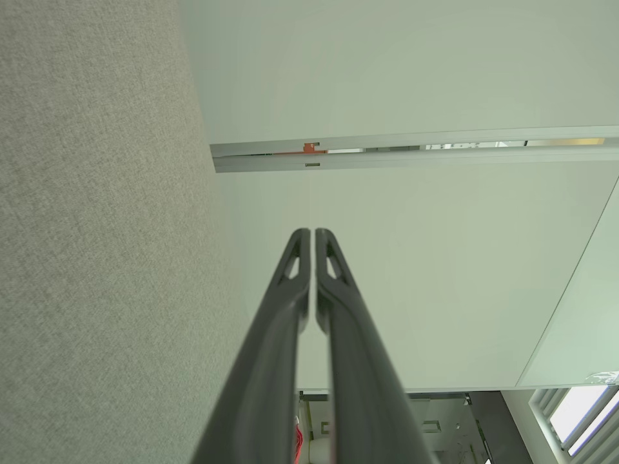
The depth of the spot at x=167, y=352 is 273 millimetres.
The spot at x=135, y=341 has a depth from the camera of 229 millimetres.
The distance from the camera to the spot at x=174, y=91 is 296 millimetres.
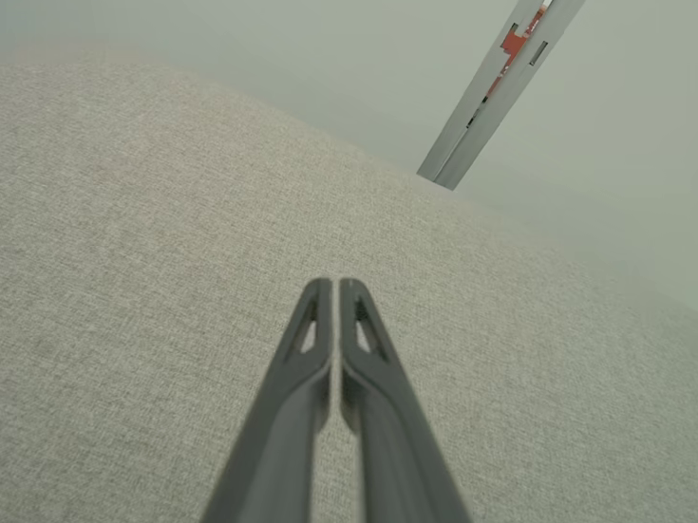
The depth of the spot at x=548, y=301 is 358 millimetres.
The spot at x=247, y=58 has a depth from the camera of 701 millimetres.
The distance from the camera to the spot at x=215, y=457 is 171 millimetres.
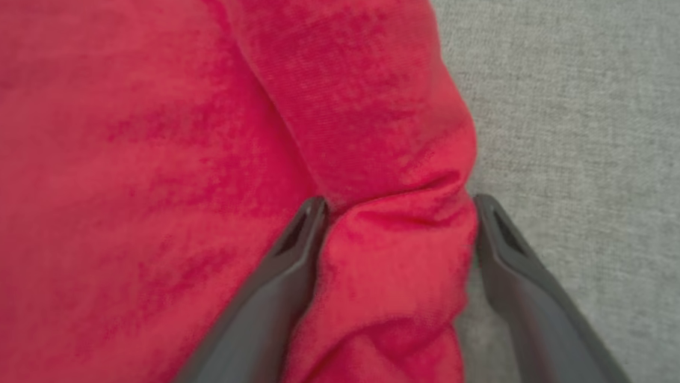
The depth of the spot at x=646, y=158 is 93 millimetres.
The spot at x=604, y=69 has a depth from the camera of 110 millimetres.
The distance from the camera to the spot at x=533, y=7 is 132 millimetres.
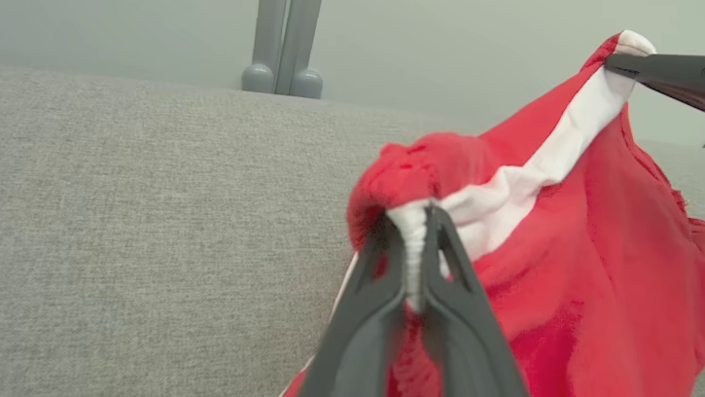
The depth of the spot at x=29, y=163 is 223 millimetres.
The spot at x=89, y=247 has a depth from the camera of 195 millimetres.
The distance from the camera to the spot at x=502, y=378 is 64 millimetres.
